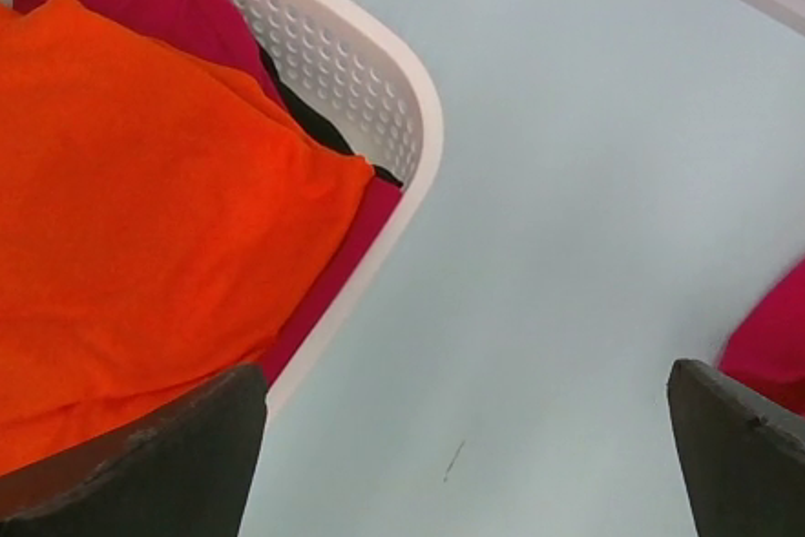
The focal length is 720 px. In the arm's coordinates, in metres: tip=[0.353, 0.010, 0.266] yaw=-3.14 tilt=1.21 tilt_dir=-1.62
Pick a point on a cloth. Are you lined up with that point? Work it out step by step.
Cloth: at (112, 223)
Where the gripper would land if lowered vertically: (401, 475)
Error right in the picture ≈ -0.133 m
Error up in the picture ≈ 0.097 m
Picture right, in the arm's axes = (cos(yaw), sin(yaw)) = (cos(-3.14), sin(-3.14)) = (-1.000, -0.002)
Picture up, in the arm's axes = (-sin(yaw), cos(yaw)) = (0.002, -1.000)
Move = error right × picture right + error up × picture up = -0.133 × (-1.000, -0.002) + 0.097 × (0.002, -1.000) = (0.133, -0.097) m
Target = tip + move = (0.353, 0.010) + (0.133, -0.097) = (0.486, -0.087) m
Length of the move = √(0.133² + (-0.097)²) = 0.165 m
Lined up (within 0.02 m)? 0.165 ≥ 0.02, so no
